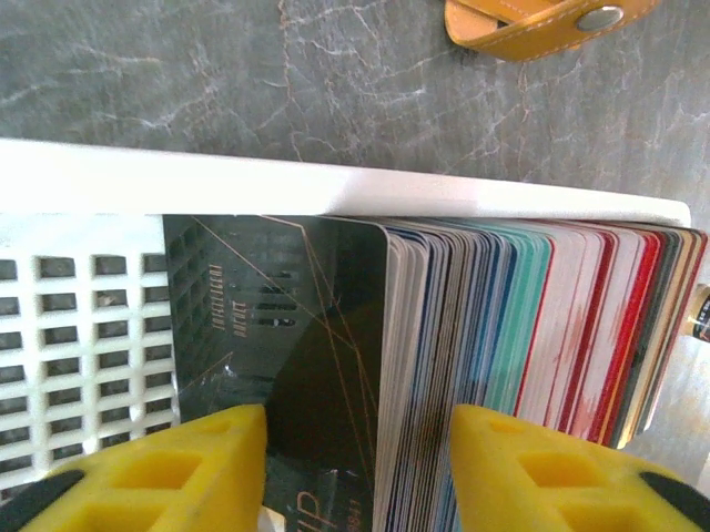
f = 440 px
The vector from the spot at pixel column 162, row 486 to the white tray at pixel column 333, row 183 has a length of six centimetres.
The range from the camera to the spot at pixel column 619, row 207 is thirteen centimetres.
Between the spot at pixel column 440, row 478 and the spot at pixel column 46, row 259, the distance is ten centimetres.
